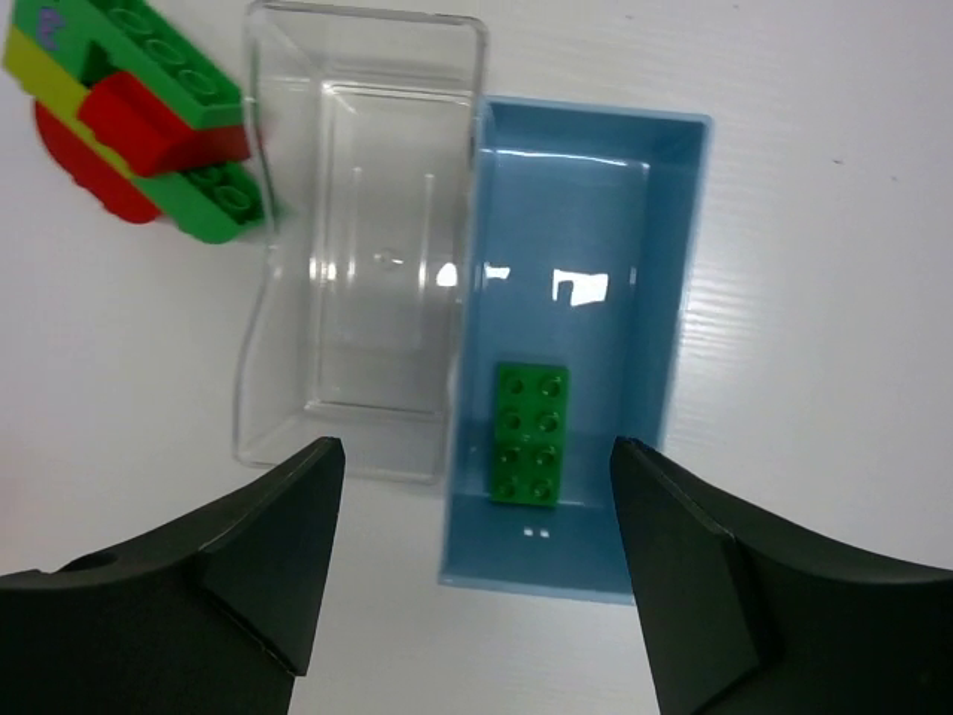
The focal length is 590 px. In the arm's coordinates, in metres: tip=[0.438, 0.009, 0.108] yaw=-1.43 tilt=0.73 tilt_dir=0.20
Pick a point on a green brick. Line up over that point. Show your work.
Green brick: at (530, 402)
Where the gripper would land: (492, 380)
Gap right in the image ~ 0.017 m
Gap up in the image ~ -0.008 m
Image right, in the arm's axes = (cos(yaw), sin(yaw)) = (cos(-1.43), sin(-1.43)) = (0.140, -0.990)
Image up, in the arm's axes = (-sin(yaw), cos(yaw)) = (0.990, 0.140)
Move = gap right * image right + gap up * image up = 0.017 * (0.140, -0.990) + (-0.008) * (0.990, 0.140) = (-0.006, -0.018) m
Goal = tip + move = (0.438, 0.009) + (-0.006, -0.018) = (0.432, -0.009) m
Length of the move = sqrt((-0.006)**2 + (-0.018)**2) = 0.019 m
Lined up already (within 0.02 m)? 0.019 < 0.02, so yes
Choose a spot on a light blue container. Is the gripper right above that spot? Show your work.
Light blue container: at (587, 189)
Where the gripper would land: (492, 380)
Gap right in the image ~ 0.041 m
Gap up in the image ~ 0.083 m
Image right, in the arm's axes = (cos(yaw), sin(yaw)) = (cos(-1.43), sin(-1.43)) = (0.140, -0.990)
Image up, in the arm's axes = (-sin(yaw), cos(yaw)) = (0.990, 0.140)
Move = gap right * image right + gap up * image up = 0.041 * (0.140, -0.990) + 0.083 * (0.990, 0.140) = (0.088, -0.029) m
Goal = tip + move = (0.438, 0.009) + (0.088, -0.029) = (0.526, -0.020) m
Length of the move = sqrt(0.088**2 + (-0.029)**2) = 0.093 m
Lined up (within 0.02 m)? 0.093 >= 0.02, so no
